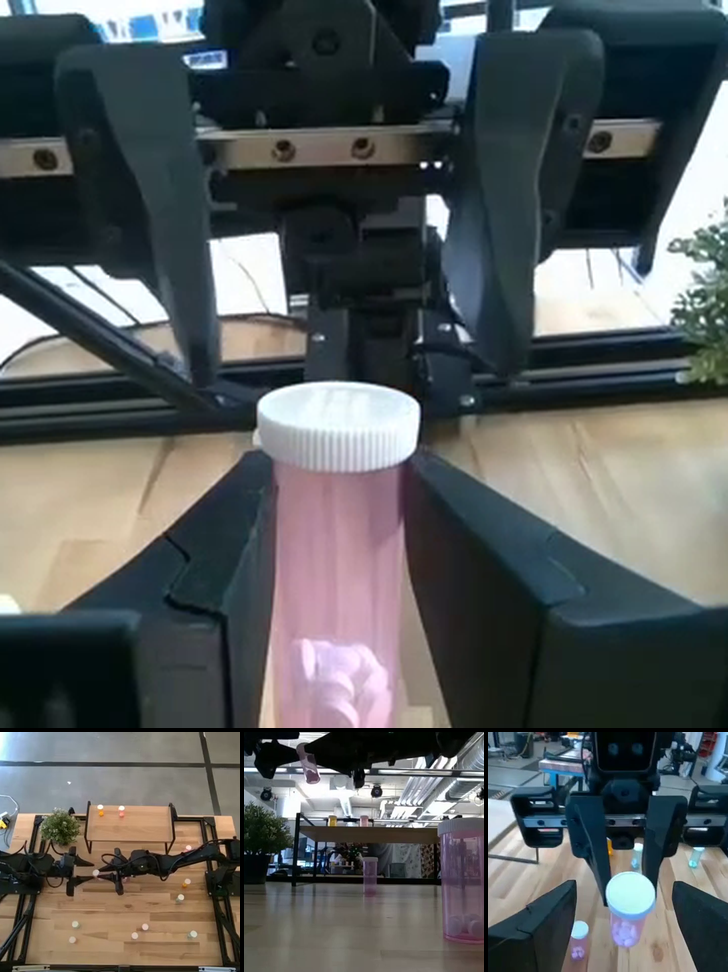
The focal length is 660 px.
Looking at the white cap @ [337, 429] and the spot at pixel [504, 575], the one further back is the white cap @ [337, 429].
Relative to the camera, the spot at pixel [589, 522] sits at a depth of 16.1 in.
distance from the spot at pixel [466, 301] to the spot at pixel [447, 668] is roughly 3.5 in
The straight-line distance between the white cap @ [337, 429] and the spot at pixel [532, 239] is 2.6 in.
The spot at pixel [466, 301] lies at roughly 6.1 in from the camera.
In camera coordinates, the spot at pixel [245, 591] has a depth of 2.8 in.
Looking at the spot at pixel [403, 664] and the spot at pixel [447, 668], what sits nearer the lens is the spot at pixel [447, 668].
